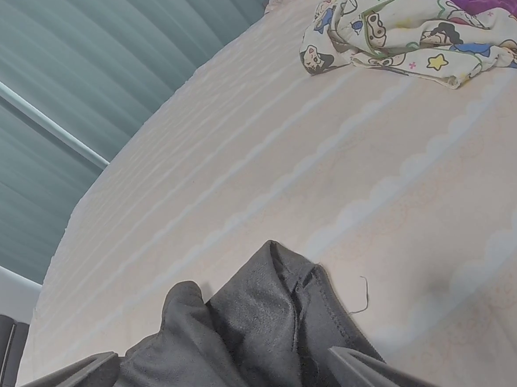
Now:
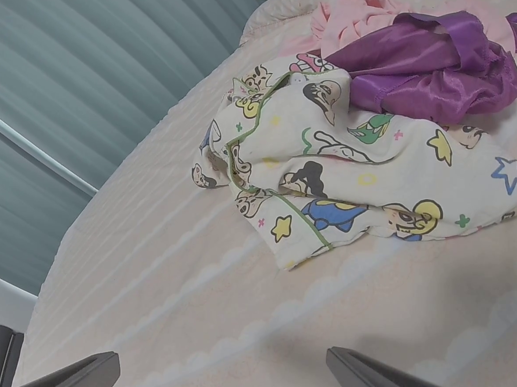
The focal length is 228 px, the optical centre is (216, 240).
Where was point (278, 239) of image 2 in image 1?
[439, 68]
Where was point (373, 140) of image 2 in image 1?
[472, 21]
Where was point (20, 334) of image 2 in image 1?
[23, 323]
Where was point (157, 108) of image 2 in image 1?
[174, 77]
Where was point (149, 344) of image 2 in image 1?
[315, 189]
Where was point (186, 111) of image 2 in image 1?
[225, 61]
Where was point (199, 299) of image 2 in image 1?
[376, 124]
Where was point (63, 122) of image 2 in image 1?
[76, 89]
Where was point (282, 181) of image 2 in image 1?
[422, 37]
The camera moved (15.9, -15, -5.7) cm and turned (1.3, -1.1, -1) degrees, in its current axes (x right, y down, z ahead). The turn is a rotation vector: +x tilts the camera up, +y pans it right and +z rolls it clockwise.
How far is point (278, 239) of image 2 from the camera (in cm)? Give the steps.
In image 1: (439, 68)
Lens distortion: too large to triangulate
Depth ≈ 17.7 cm
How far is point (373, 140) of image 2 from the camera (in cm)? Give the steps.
In image 1: (472, 21)
Lens distortion: too large to triangulate
Depth ≈ 14.2 cm
